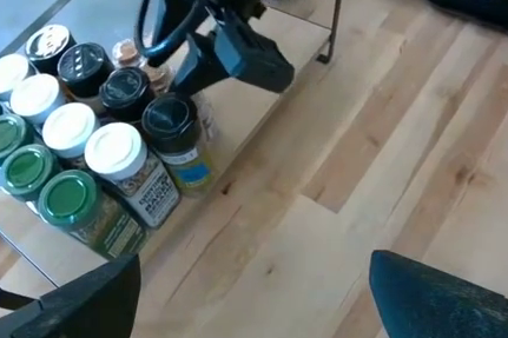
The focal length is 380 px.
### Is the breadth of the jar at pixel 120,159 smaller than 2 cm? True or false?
false

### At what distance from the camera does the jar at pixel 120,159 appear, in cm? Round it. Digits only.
28

